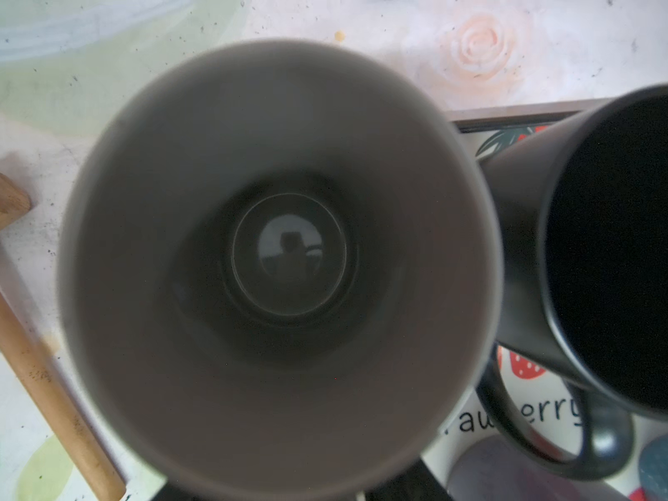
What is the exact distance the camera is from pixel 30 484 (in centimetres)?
14.7

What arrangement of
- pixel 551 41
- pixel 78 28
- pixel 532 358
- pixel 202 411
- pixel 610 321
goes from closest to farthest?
1. pixel 202 411
2. pixel 532 358
3. pixel 610 321
4. pixel 78 28
5. pixel 551 41

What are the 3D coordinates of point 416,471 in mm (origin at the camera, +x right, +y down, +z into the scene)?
(17, 44, 64)

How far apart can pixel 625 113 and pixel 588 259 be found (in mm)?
79

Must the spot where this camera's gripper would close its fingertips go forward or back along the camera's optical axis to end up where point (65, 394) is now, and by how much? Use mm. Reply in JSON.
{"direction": "forward", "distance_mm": 48}

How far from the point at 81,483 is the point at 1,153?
0.185 meters

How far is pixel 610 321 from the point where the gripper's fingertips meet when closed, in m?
0.124

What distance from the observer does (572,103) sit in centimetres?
19.0

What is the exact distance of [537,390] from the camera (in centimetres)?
18.7

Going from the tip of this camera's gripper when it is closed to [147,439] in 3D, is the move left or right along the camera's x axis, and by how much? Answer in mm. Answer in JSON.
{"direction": "left", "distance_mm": 22}

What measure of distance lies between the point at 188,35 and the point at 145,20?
2.7cm

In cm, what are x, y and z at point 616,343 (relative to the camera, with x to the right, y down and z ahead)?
(10.1, 3.1, 11.5)

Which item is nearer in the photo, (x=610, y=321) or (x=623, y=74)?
(x=610, y=321)

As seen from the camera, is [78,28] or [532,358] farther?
[78,28]

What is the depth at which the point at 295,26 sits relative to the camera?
0.538 feet

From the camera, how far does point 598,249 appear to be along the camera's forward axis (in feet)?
0.452

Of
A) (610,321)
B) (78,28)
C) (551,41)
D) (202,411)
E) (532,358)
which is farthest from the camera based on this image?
(551,41)

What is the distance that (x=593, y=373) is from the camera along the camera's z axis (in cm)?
7.9

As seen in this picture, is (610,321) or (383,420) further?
(610,321)

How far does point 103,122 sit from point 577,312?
259 mm

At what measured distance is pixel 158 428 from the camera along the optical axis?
5.1 centimetres

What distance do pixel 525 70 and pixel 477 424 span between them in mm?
204

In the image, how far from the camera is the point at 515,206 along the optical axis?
0.083 metres

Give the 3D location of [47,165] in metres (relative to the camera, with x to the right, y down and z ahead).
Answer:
(-0.167, -0.046, 0.145)

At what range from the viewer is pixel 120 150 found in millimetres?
46

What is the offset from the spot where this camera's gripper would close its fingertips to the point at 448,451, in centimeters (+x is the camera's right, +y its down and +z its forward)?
(7.8, 6.3, 8.4)

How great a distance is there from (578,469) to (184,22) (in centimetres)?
26.4
